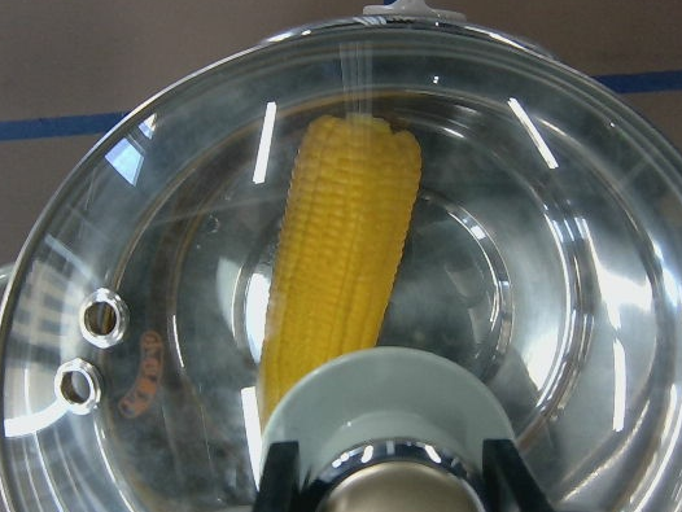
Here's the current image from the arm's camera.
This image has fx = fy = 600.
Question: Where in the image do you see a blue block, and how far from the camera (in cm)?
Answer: Blue block not found

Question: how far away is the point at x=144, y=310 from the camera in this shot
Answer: 22.5 cm

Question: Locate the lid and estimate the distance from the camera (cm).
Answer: x=564, y=265, 25.9 cm

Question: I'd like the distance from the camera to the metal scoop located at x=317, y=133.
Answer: Metal scoop not visible

